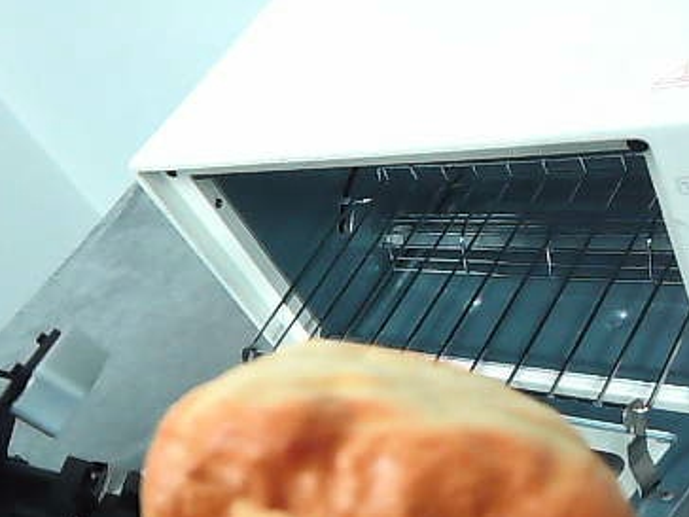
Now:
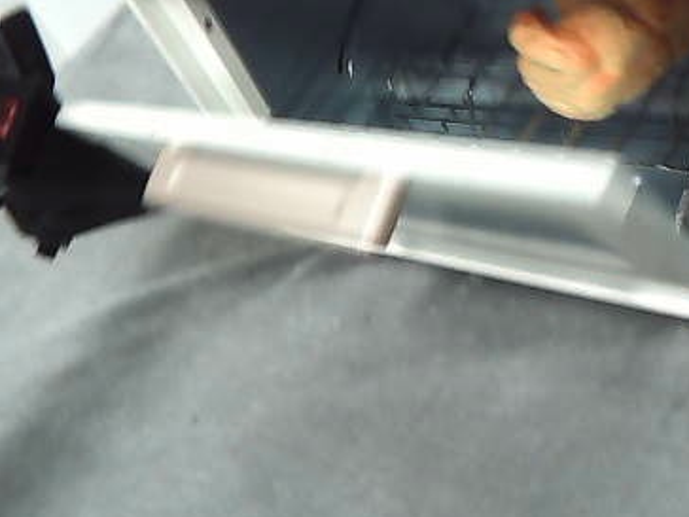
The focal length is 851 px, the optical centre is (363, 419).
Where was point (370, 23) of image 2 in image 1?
[366, 186]
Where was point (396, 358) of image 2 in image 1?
hidden
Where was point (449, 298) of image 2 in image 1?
hidden
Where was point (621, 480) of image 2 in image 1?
out of view
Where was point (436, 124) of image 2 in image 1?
[433, 269]
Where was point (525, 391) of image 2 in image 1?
out of view
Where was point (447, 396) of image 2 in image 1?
out of view
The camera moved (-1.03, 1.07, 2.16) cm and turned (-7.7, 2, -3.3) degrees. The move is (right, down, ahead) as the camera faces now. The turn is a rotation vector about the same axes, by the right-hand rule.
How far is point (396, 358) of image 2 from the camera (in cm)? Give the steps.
Match in image 1: hidden, so can't triangulate
Depth ≈ 48.0 cm
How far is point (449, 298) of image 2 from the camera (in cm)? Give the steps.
Match in image 1: hidden, so can't triangulate
Depth ≈ 49.0 cm
